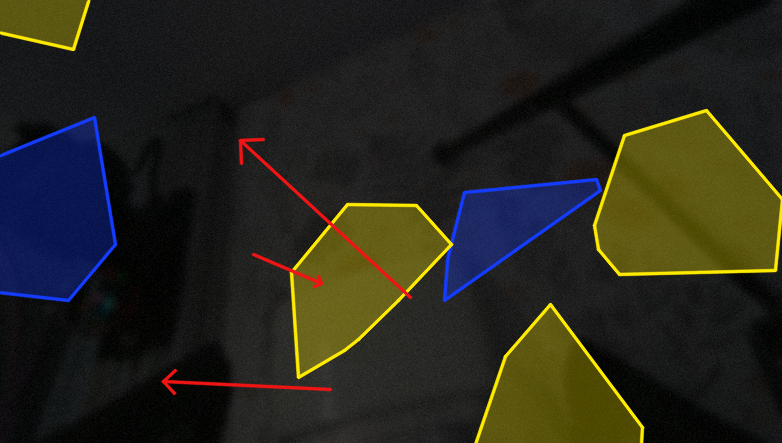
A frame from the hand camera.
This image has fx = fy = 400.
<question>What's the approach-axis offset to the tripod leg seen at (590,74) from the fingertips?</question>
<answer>11.1 centimetres.</answer>
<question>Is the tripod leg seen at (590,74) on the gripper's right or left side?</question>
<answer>Right.</answer>
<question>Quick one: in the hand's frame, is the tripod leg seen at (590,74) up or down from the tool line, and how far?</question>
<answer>5.8 centimetres up.</answer>
